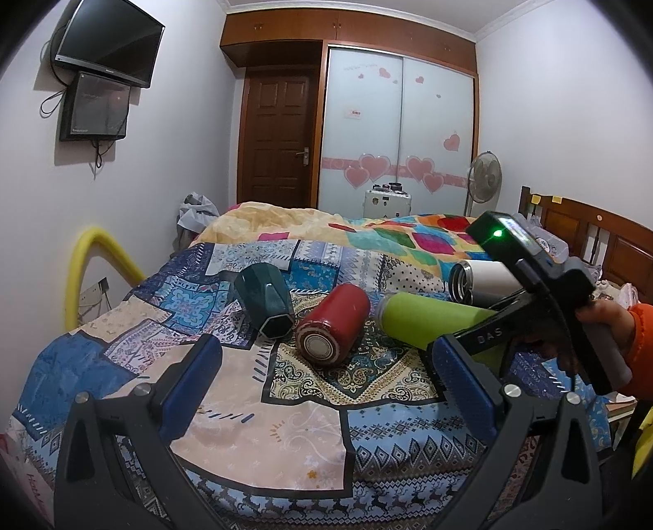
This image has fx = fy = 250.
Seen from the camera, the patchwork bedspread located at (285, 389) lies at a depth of 22 centimeters.
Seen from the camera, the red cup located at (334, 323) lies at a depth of 25 centimeters.
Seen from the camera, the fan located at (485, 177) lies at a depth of 159 centimeters.
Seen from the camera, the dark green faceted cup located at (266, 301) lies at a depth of 29 centimeters.
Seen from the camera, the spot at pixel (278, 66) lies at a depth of 219 centimeters.
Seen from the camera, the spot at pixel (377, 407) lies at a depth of 20 centimeters.
